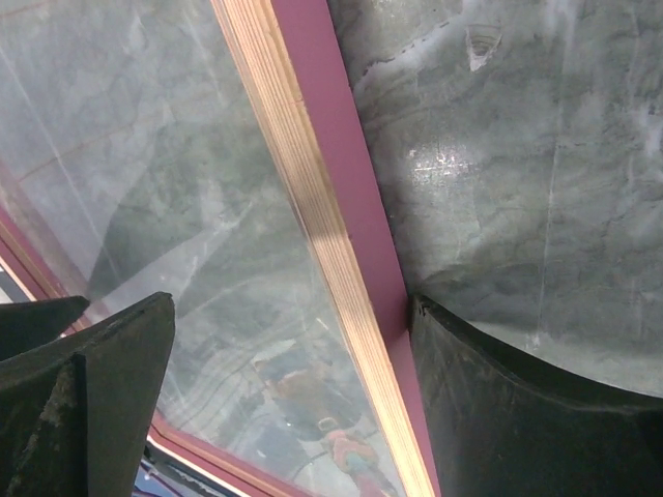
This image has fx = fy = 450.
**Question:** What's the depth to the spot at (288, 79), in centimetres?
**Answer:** 10.2 centimetres

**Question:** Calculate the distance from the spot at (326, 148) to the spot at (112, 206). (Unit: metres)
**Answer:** 0.157 metres

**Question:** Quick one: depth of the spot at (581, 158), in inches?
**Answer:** 3.9 inches

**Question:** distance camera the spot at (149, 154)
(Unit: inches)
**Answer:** 7.0 inches

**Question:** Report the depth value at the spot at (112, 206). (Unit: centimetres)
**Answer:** 22.2 centimetres

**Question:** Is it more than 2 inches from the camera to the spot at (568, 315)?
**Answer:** Yes

